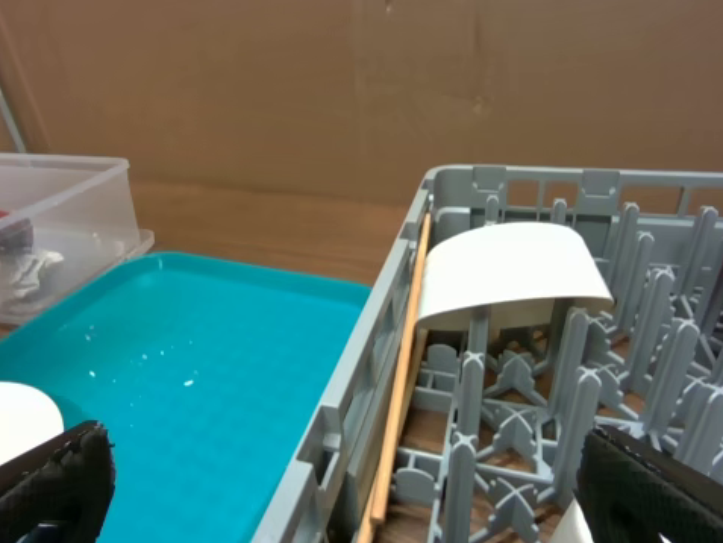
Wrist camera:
How far away does point (179,220) sit from the point where this was shot?
about 64.5 cm
Depth to point (167,304), please.
about 46.3 cm
Is point (685,178) more distant from the camera than 30 cm? Write 1 for yes and 0 for no.
1
From where the camera is, is point (64,249) the more distant one compared to point (75,38)? Write 1 for yes and 0 for no.
0
Compute the norm of the vector from point (179,220) to point (249,434).
about 40.4 cm
Find the distance between point (497,442) and the camera.
about 28.6 cm
